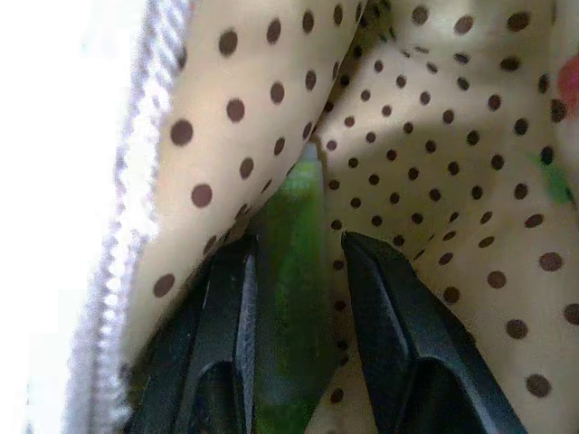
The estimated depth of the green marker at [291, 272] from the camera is 10.0 centimetres.
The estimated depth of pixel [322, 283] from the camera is 10.2 centimetres.
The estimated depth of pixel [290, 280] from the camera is 10.0 centimetres.
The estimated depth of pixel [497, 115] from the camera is 10.0 centimetres.
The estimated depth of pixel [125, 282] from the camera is 5.5 centimetres.
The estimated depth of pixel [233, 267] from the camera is 7.3 centimetres.
